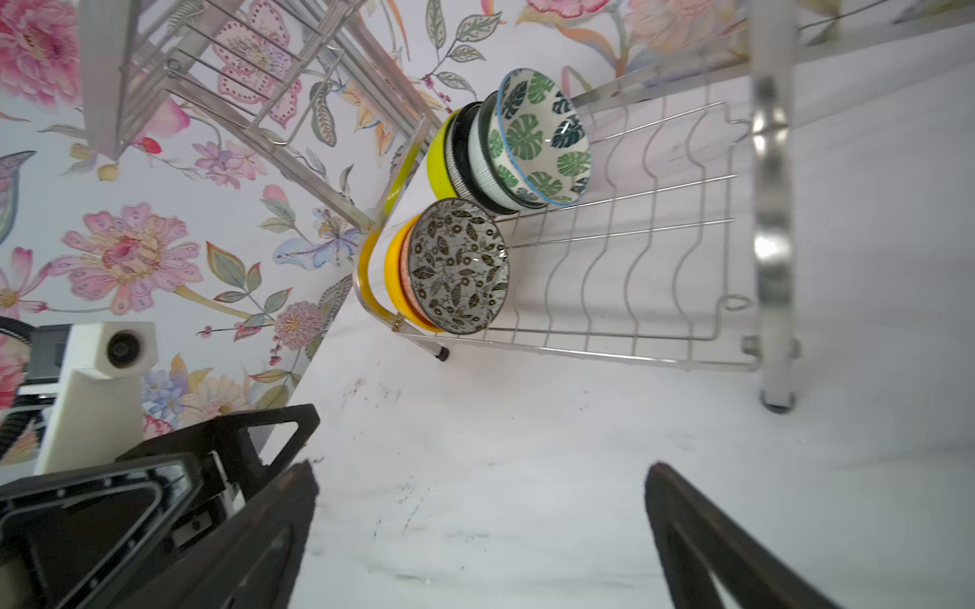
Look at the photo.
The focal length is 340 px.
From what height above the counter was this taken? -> 0.289 meters
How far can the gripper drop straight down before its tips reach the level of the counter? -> 0.204 meters
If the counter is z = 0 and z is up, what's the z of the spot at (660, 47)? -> 0.022 meters
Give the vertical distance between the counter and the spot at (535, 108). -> 0.107 meters
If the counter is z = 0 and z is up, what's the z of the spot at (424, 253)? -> 0.112 meters
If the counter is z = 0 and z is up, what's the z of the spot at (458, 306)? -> 0.062 meters
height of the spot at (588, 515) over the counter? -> 0.000 meters
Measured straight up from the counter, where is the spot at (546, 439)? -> 0.000 meters
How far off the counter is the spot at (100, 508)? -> 0.248 meters
